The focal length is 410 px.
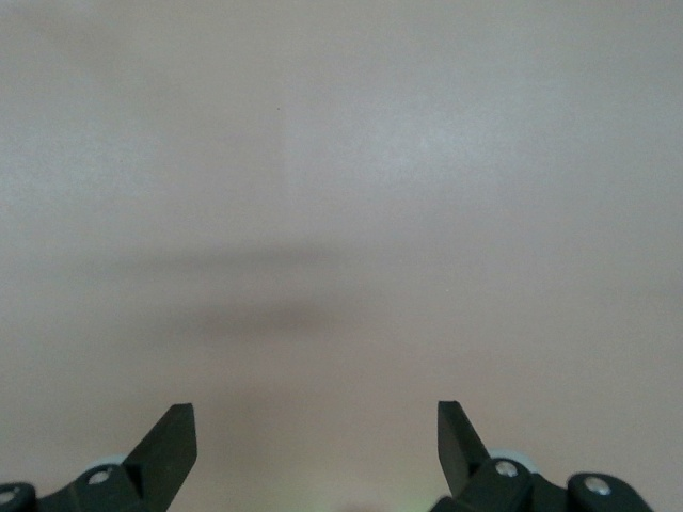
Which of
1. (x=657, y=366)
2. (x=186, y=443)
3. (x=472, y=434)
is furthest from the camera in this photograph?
(x=657, y=366)

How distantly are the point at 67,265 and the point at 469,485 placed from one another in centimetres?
70.6

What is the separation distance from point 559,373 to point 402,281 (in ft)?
0.945

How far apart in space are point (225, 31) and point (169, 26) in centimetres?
8.0

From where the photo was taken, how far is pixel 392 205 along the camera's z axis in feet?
1.974

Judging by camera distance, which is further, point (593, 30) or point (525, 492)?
point (593, 30)

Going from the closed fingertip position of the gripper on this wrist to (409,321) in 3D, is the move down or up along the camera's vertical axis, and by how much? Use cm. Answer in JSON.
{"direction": "down", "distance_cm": 3.9}

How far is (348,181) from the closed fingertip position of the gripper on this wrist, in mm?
466

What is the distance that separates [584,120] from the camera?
56.9cm

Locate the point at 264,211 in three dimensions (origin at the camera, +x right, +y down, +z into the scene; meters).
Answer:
(-0.118, -0.068, 0.610)

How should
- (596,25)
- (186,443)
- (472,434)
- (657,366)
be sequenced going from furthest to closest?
(657,366), (596,25), (186,443), (472,434)

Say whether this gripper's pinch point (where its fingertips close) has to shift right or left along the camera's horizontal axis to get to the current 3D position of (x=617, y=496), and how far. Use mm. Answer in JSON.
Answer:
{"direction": "right", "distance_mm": 72}

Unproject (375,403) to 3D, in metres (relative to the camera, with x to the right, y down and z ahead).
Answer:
(0.050, 0.235, 0.662)

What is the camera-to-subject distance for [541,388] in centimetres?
64.5

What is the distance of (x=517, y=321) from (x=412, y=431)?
0.797 ft

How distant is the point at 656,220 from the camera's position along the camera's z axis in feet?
1.935

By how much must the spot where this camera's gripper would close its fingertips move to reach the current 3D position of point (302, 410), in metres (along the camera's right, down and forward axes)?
(-0.057, 0.188, 0.505)

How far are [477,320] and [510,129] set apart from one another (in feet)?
0.928

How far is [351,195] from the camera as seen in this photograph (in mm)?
601

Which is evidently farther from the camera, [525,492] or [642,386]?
[642,386]

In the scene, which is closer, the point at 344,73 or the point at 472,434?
the point at 472,434

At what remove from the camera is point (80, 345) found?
658mm

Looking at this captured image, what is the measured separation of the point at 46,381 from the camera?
670 mm

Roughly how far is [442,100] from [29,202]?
630 millimetres

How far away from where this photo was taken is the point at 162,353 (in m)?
0.657

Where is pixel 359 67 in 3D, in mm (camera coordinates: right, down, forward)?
(21, -262, 568)

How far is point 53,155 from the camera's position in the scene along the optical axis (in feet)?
1.987
